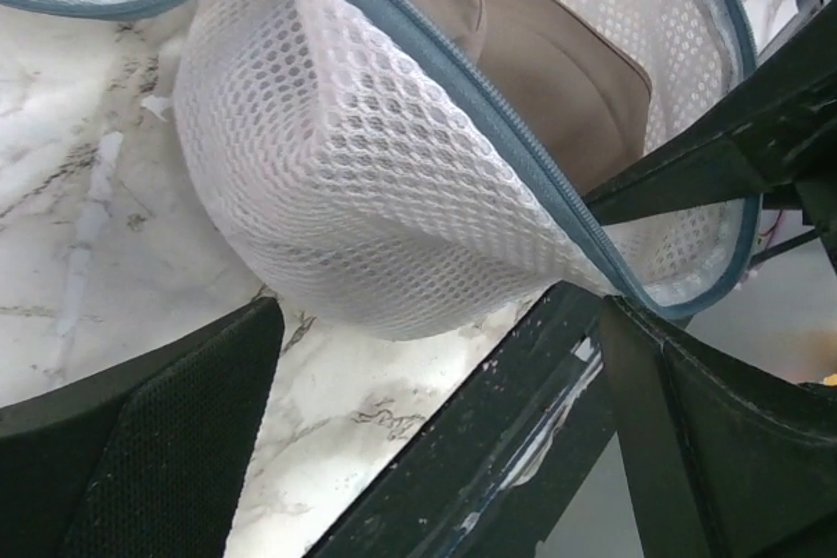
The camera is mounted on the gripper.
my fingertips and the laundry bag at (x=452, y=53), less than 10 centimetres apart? yes
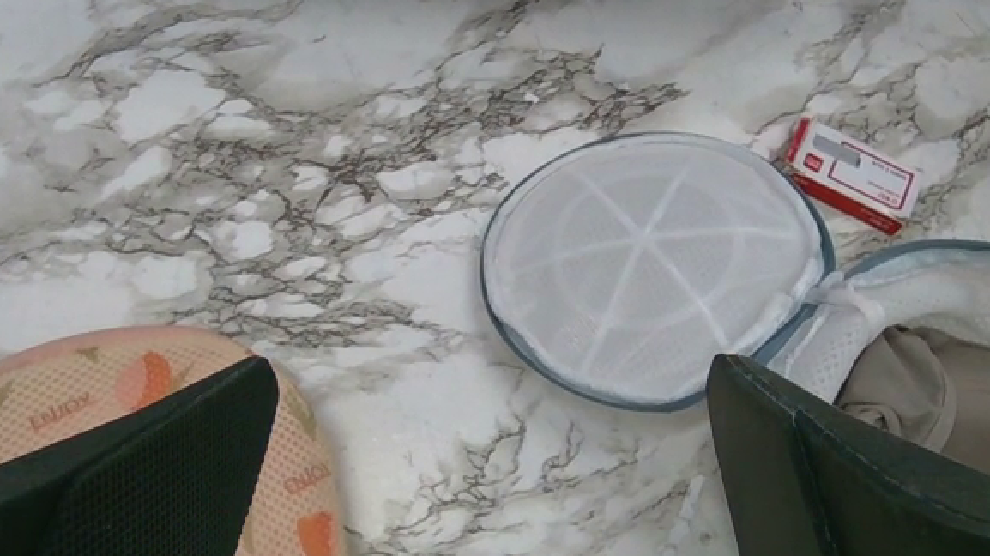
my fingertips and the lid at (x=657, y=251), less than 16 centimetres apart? no
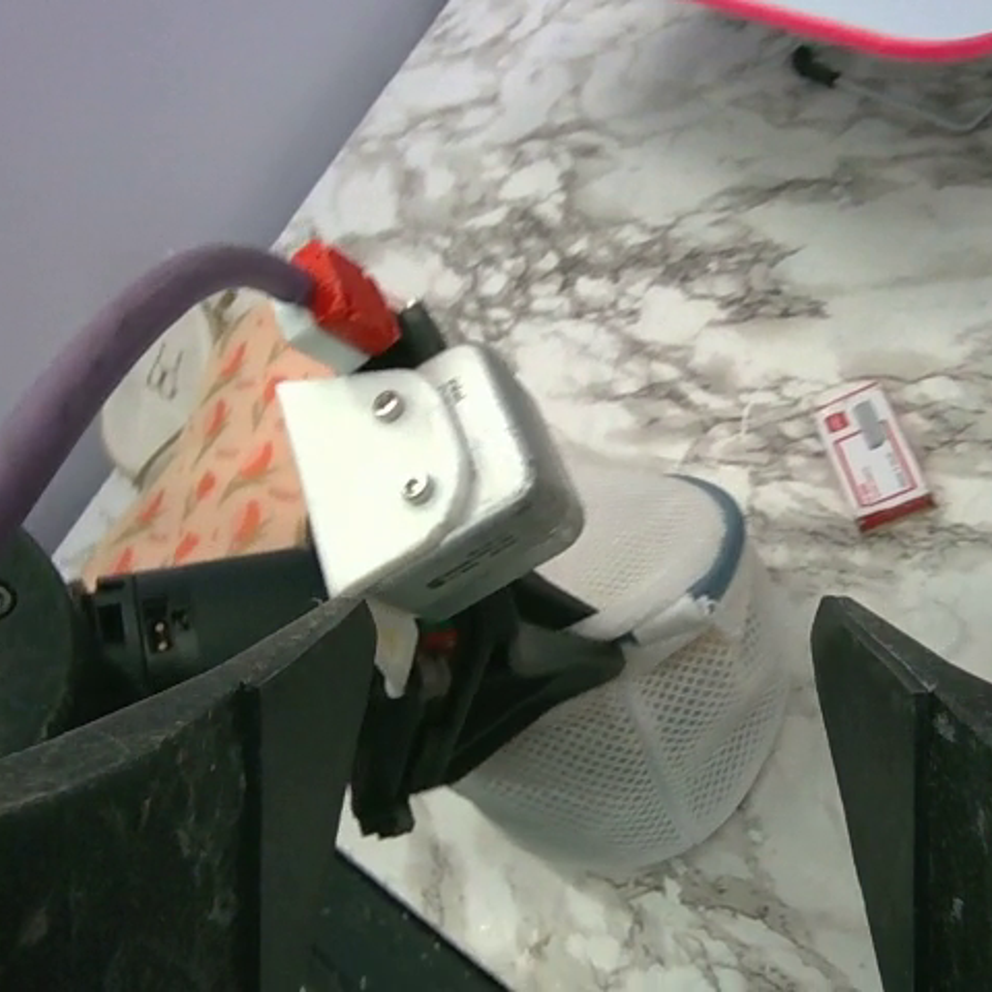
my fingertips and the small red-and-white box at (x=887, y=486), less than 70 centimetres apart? yes
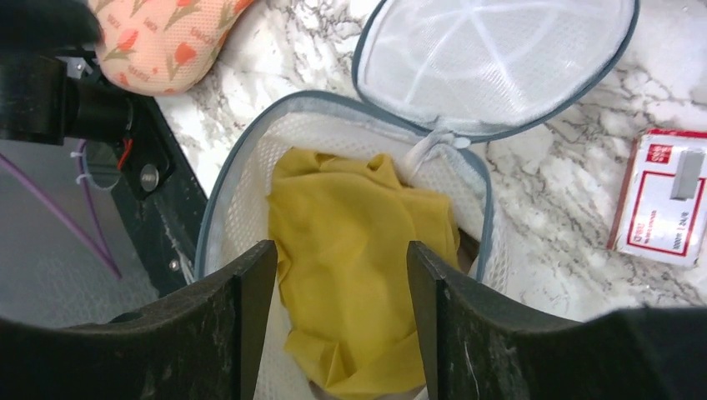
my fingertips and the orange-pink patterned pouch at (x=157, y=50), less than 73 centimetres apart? yes
